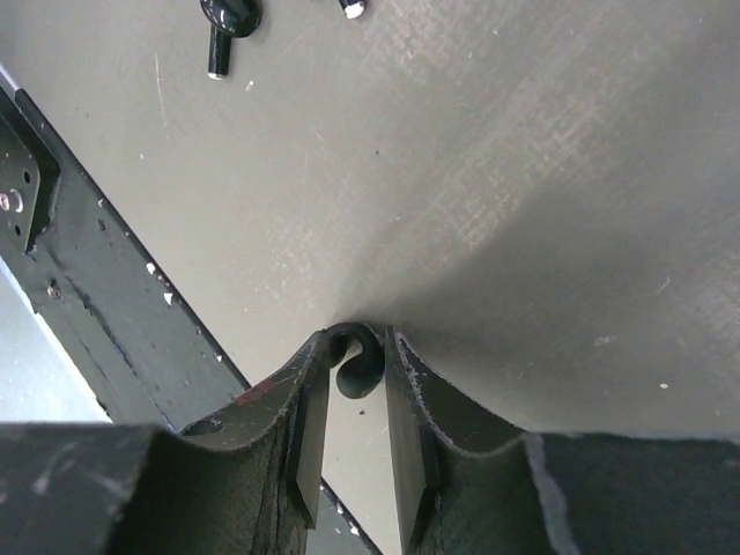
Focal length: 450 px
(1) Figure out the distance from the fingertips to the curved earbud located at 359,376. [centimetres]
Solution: 1.3 cm.
